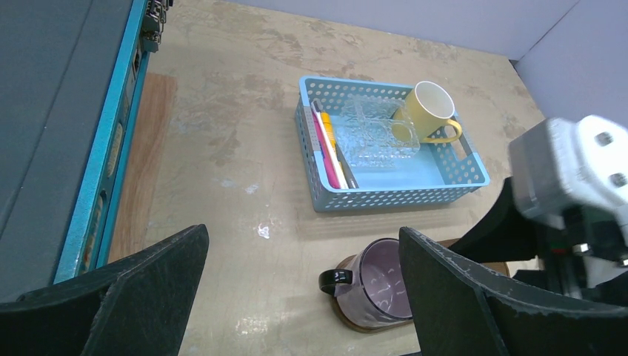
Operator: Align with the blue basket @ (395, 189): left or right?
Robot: Right
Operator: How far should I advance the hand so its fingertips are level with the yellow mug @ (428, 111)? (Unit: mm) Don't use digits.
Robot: Three hundred fifty-four millimetres
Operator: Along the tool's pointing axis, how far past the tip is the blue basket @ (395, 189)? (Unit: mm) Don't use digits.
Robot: Two hundred eleven millimetres
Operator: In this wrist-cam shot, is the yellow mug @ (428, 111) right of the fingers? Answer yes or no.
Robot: Yes
